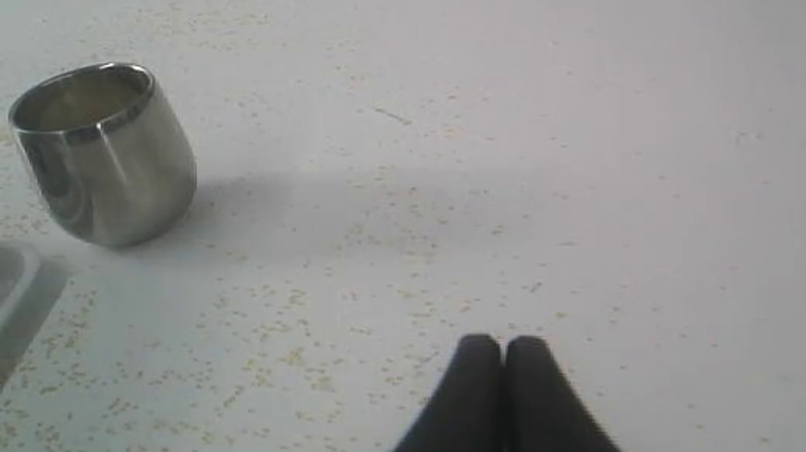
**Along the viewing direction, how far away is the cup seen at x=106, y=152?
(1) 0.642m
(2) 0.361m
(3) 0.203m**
(2)

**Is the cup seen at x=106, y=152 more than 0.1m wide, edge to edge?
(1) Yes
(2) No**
(2)

